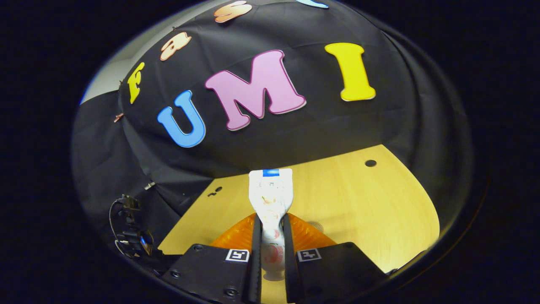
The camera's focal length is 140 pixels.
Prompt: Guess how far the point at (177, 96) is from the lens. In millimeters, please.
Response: Around 525 millimeters.

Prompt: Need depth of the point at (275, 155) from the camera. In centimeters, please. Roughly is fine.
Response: Around 70 centimeters.

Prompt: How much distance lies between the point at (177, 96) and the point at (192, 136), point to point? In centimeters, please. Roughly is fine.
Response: Around 27 centimeters.

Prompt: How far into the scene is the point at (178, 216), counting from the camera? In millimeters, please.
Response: Around 840 millimeters.

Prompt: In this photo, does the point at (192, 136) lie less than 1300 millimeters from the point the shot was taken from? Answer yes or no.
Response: Yes.

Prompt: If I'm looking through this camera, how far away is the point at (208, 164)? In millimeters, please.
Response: Around 799 millimeters.

